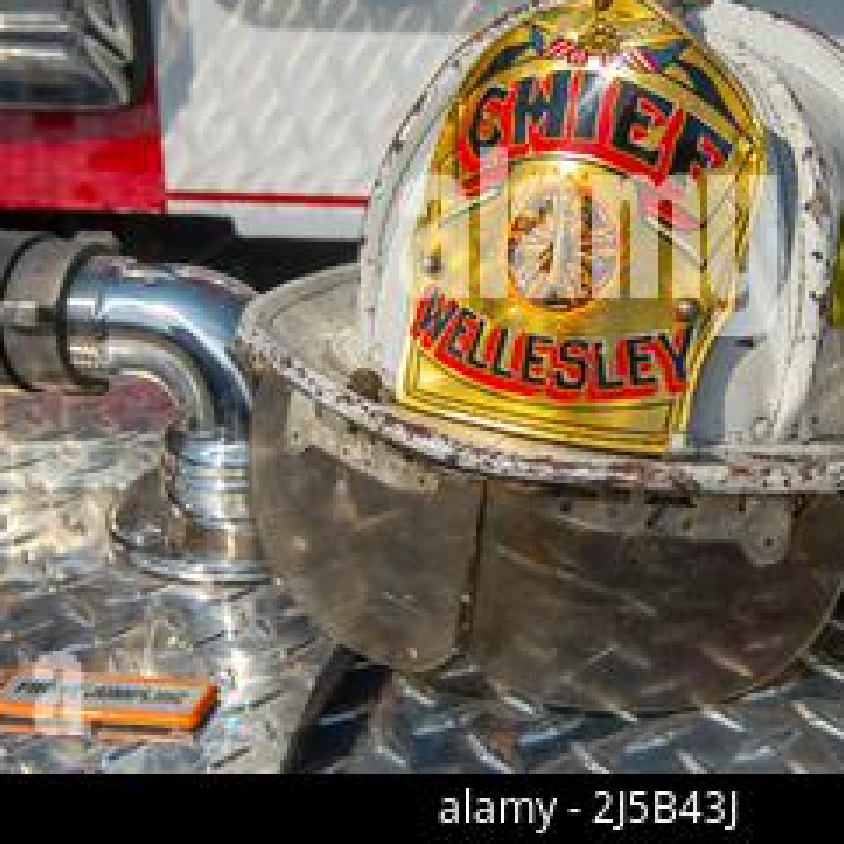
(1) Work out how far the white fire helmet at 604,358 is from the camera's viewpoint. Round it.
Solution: 105 centimeters
